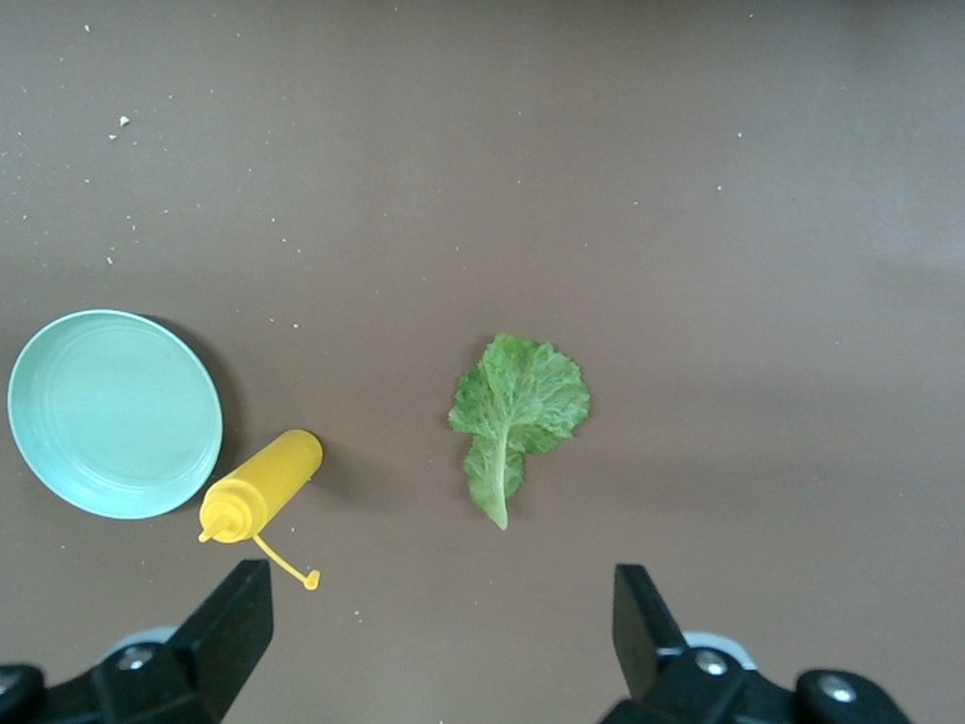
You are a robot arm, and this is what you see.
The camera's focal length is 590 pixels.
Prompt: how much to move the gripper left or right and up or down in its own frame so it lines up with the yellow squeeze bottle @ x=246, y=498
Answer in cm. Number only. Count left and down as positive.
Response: 15.6, 6.3

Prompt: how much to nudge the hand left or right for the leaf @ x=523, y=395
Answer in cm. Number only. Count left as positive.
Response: -4.8

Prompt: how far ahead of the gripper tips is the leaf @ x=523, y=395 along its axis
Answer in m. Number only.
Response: 0.359

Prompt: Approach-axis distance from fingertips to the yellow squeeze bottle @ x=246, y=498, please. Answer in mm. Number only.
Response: 242

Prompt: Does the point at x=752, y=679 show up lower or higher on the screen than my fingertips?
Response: lower

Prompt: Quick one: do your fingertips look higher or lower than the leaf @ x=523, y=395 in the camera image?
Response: lower

